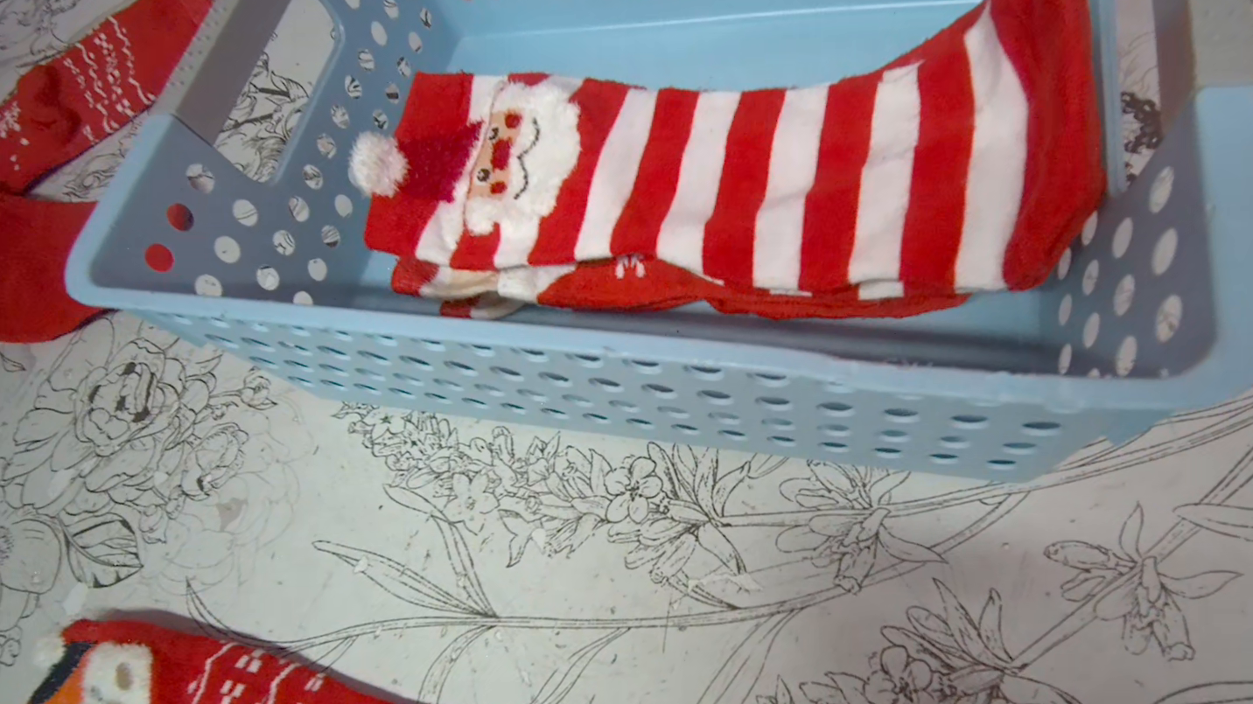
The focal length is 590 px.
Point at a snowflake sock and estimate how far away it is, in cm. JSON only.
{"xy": [915, 178], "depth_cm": 17.1}
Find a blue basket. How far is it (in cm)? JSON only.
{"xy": [968, 390], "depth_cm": 10.9}
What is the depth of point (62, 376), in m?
0.284
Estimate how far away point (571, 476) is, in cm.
21.1
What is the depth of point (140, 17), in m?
0.358
